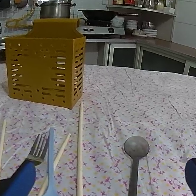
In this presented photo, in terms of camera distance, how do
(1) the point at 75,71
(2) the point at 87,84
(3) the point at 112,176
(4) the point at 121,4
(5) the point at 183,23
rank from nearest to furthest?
(3) the point at 112,176 < (1) the point at 75,71 < (2) the point at 87,84 < (5) the point at 183,23 < (4) the point at 121,4

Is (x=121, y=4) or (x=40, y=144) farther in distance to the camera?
(x=121, y=4)

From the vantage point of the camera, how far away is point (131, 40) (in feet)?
4.869

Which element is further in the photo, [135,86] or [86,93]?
[135,86]

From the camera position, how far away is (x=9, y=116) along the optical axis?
0.988 ft

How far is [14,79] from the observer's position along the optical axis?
35.6 cm

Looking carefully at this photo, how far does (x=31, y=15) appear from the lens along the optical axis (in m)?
1.484

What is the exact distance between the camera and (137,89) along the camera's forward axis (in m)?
0.449

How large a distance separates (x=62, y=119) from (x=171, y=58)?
1180mm

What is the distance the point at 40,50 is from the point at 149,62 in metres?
1.319

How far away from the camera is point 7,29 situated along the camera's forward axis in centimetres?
138.4

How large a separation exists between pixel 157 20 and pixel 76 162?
82.55 inches

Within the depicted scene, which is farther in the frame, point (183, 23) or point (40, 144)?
point (183, 23)

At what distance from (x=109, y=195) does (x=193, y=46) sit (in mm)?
1845

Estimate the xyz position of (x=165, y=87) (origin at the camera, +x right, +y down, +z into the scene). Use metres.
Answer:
(0.184, -0.029, 0.475)

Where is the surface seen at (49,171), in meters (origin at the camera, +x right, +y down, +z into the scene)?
(-0.058, 0.086, 0.197)

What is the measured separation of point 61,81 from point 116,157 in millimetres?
173

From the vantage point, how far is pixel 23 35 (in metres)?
0.376

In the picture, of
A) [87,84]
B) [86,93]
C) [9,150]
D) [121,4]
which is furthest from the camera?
[121,4]

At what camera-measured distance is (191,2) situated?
1.504 metres

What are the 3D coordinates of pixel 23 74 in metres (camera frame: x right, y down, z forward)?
(-0.149, -0.048, 0.343)

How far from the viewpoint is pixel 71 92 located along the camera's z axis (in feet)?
1.113

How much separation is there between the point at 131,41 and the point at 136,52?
0.388 feet
